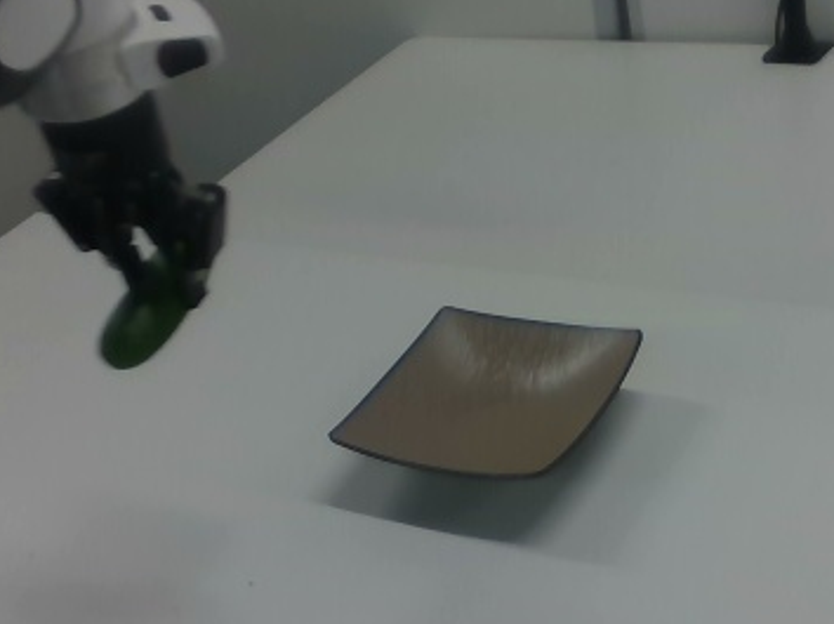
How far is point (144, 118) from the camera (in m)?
0.92
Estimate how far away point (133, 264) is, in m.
1.03
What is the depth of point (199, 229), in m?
0.96
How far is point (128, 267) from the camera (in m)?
1.02
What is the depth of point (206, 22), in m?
0.91
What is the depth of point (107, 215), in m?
0.97
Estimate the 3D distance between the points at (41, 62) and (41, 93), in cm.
8.5
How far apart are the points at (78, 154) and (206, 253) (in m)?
0.11
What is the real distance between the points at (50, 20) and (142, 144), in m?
0.14
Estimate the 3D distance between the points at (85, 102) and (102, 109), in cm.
1.1
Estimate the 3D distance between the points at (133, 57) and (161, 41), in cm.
2.1
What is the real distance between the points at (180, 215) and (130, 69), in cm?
13.5
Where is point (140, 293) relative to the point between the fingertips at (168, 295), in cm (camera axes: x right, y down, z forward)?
-2.1, -0.2, 0.2
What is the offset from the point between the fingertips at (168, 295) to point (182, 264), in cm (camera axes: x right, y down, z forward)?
2.1, -1.9, -4.9
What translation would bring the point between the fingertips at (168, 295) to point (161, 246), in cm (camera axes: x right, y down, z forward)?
1.0, -3.2, -6.3
